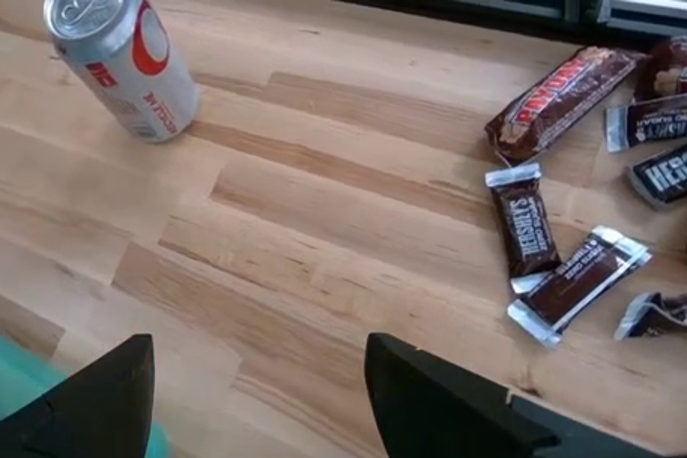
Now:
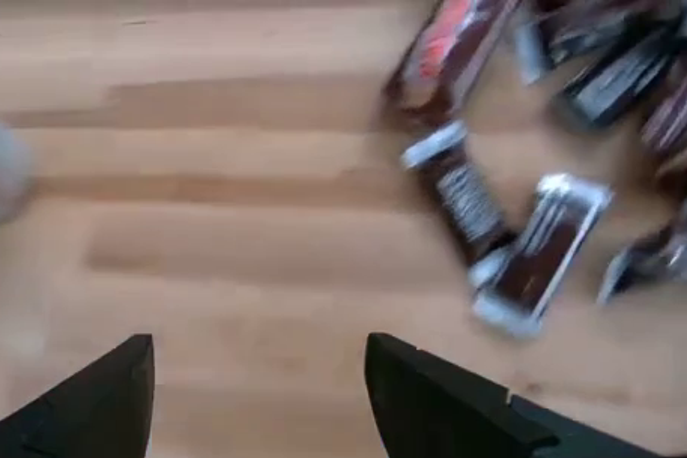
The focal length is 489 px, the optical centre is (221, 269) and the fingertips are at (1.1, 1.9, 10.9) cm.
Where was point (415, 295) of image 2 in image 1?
[460, 287]
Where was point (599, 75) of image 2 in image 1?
[670, 159]
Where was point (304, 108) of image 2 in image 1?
[417, 124]
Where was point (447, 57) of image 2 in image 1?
[543, 110]
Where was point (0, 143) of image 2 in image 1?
[187, 84]
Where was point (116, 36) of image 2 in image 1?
[291, 37]
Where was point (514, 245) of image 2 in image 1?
[555, 272]
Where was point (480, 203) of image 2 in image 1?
[535, 231]
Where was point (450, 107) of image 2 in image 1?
[533, 146]
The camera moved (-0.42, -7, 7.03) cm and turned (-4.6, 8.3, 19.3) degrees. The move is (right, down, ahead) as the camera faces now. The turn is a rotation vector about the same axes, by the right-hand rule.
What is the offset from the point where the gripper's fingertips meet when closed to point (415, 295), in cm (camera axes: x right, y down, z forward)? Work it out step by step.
Same point in image 1: (460, 287)
Lens distortion: small
Corrected for the turn = (460, 287) rotated by (4.6, -8.3, -19.3) degrees = (367, 184)
Disparity in y = 184 - 295 = -111 px
Pixels from centre = 184 - 269 = -85 px
Depth = (focal length * move down - pixels from centre * move ahead) / disparity = (489 * (-7) - (-85) * 7.03) / (-111) = (-3423 - (-597.55)) / (-111) = -2825.45 / (-111) = 25.5 cm
Right of the camera = (x - centre x) * depth / focal length = (415 - 221) * 25.5 / 489 = 10.1 cm
Down from the camera = (y - centre y) * depth / focal length = (295 - 269) * 25.5 / 489 = 1.4 cm
From the fingertips = (right, down, depth) - fingertips = (10.1, 1.4, 25.5) - (1.1, 1.9, 10.9) = (9.0, -0.5, 14.6) cm
Is that point where the fingertips would close? no
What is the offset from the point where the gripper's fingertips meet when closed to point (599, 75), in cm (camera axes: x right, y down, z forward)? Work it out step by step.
Same point in image 1: (670, 159)
Lens distortion: small
Corrected for the turn = (670, 159) rotated by (4.6, -8.3, -19.3) degrees = (506, 10)
Disparity in x = 506 - 599 = -93 px
Pixels from centre = 506 - 221 = 285 px
Depth = (focal length * move right - pixels from centre * move ahead) / disparity = (489 * (-0.42) - 285 * 7.03) / (-93) = (-205.38 - 2003.55) / (-93) = -2208.93 / (-93) = 23.8 cm
Right of the camera ≈ 18.6 cm
Down from the camera ≈ -9.6 cm
From the fingertips = (right, down, depth) - fingertips = (18.6, -9.6, 23.8) - (1.1, 1.9, 10.9) = (17.5, -11.5, 12.9) cm
Is that point where the fingertips would close? no
